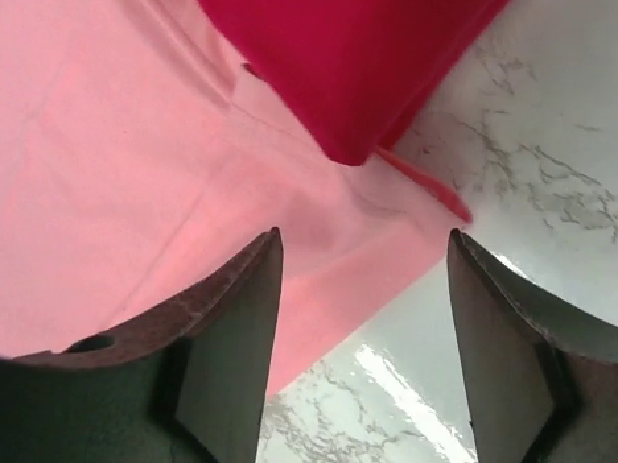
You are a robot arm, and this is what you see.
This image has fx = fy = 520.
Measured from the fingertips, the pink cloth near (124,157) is 17.3 centimeters away.
